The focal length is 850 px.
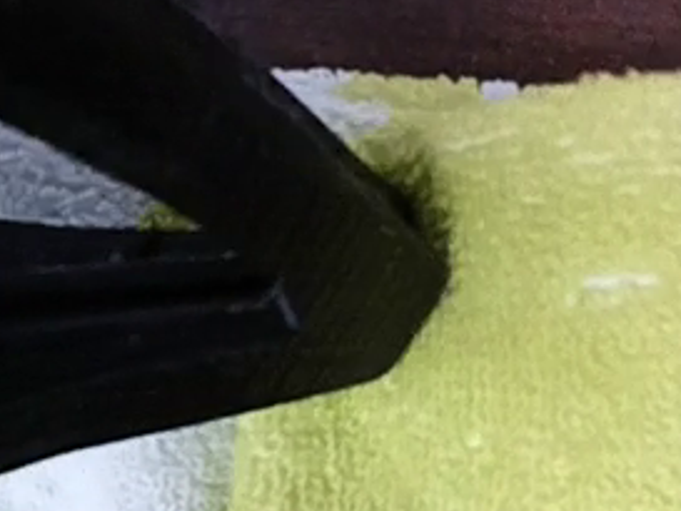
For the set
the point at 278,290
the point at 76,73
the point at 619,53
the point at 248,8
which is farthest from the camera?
the point at 248,8

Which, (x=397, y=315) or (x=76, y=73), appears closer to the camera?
(x=76, y=73)

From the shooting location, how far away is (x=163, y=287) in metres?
0.072

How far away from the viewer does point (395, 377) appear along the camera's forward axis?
0.259 feet

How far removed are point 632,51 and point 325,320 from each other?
5.3 centimetres

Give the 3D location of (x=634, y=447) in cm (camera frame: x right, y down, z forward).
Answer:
(2.5, 1.5, 6.6)

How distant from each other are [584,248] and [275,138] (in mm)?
29

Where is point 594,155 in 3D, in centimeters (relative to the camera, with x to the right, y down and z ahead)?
(2.2, -0.8, 7.1)

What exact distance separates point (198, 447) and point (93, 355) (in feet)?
0.091

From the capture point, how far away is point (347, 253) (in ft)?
0.226

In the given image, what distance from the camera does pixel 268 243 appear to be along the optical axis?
6.4 centimetres

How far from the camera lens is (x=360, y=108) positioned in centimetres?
9.0

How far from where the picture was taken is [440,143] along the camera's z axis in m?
0.079

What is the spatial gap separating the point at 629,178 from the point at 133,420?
4.7 centimetres

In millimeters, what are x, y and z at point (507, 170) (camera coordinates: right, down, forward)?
(15, -8, 75)

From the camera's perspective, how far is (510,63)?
0.103 m

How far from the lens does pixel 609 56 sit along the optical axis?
98mm

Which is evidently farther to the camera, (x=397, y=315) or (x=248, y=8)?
(x=248, y=8)

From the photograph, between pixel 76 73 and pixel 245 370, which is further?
pixel 245 370

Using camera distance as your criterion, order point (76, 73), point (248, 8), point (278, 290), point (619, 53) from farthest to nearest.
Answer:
point (248, 8), point (619, 53), point (278, 290), point (76, 73)

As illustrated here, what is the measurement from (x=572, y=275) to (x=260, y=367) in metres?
0.028

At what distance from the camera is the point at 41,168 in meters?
0.101
